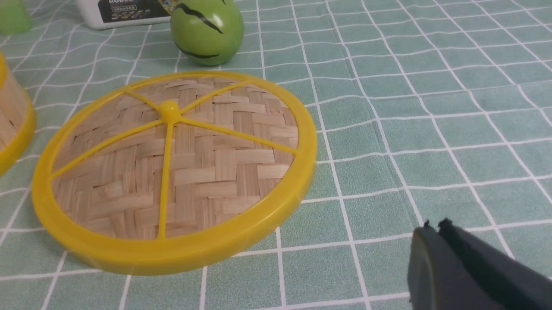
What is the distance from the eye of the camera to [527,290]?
8.5cm

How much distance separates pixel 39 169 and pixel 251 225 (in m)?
0.183

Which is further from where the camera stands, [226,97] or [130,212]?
[226,97]

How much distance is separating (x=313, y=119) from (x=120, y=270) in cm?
20.5

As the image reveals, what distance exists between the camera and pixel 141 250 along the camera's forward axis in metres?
0.249

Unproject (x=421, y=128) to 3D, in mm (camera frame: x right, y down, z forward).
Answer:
(126, -26, 341)

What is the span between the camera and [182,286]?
25.1cm

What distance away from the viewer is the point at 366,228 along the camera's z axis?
10.68 inches

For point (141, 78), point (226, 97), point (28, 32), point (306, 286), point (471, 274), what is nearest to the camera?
point (471, 274)

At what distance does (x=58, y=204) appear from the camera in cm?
27.8

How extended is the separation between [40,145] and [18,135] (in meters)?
0.020

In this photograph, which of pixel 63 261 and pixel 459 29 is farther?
pixel 459 29

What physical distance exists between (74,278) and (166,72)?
25.4cm

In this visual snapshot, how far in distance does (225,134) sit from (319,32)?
24.3 centimetres

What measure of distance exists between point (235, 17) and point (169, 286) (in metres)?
0.286

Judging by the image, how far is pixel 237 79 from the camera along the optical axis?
0.374 metres

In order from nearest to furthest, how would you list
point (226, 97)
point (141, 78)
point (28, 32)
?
point (226, 97)
point (141, 78)
point (28, 32)

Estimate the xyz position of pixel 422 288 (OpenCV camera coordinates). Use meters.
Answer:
(0.040, 0.036, 0.107)

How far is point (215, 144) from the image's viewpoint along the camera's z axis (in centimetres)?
29.7

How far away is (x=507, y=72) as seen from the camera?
15.36 inches

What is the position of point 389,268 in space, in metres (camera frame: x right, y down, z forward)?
(0.072, 0.070, 0.248)

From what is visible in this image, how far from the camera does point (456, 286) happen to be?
0.300 ft

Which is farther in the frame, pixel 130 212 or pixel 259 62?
pixel 259 62
